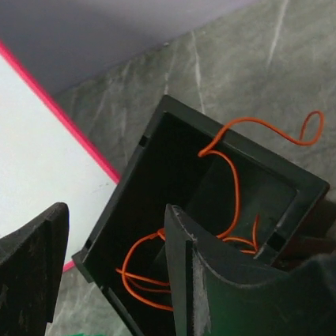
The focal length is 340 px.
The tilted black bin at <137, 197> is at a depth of 25.3 centimetres.
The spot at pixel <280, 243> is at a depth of 16.6 centimetres.
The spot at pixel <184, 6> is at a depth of 31.0 centimetres.
